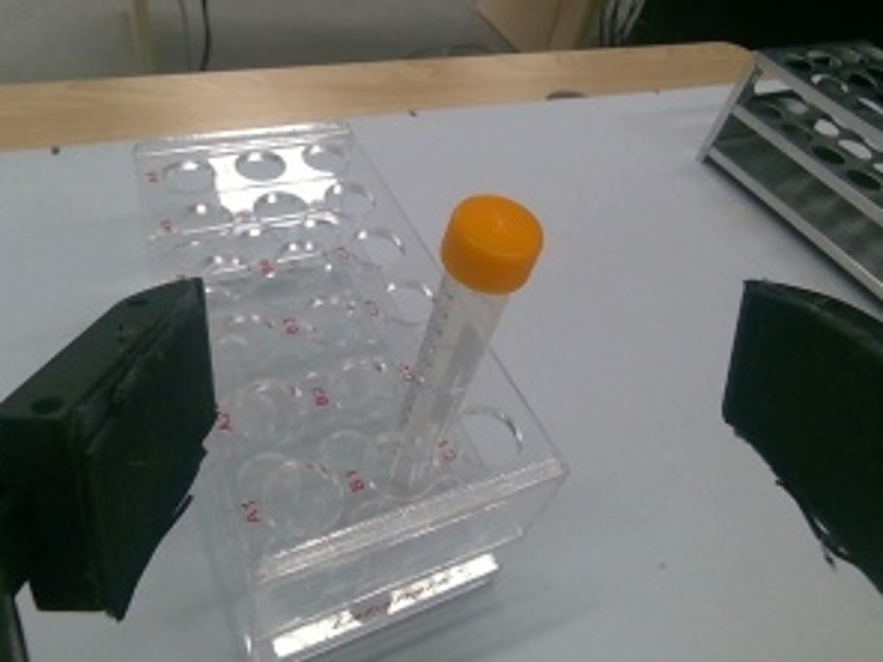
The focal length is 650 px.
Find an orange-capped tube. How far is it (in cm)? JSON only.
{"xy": [493, 240], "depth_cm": 13.6}
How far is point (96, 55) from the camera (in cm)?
167.3
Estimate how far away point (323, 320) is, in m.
0.18
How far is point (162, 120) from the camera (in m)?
0.39
